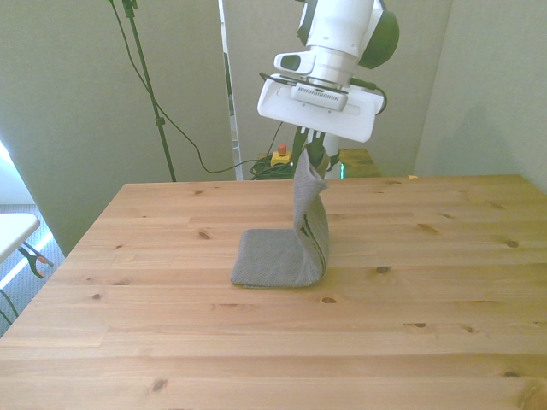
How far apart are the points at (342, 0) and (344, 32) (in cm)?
4.3
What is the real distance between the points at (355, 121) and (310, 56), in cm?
12.7
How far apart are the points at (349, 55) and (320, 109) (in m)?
0.093
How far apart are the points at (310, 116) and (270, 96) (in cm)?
7.6
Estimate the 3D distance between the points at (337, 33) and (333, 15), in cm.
2.5
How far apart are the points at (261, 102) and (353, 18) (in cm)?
18.9
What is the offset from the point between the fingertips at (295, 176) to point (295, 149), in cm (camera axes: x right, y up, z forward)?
-0.2, 4.5, -2.6
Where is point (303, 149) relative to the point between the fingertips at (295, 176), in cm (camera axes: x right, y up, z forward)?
1.3, 4.5, -2.8
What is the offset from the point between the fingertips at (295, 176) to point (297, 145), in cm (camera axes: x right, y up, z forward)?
0.3, 5.2, -2.9
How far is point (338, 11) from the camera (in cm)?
48.7
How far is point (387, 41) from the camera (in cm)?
57.8
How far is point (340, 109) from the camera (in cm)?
55.1
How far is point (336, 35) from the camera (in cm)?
50.0
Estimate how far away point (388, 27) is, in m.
0.574
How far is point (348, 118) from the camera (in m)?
0.553
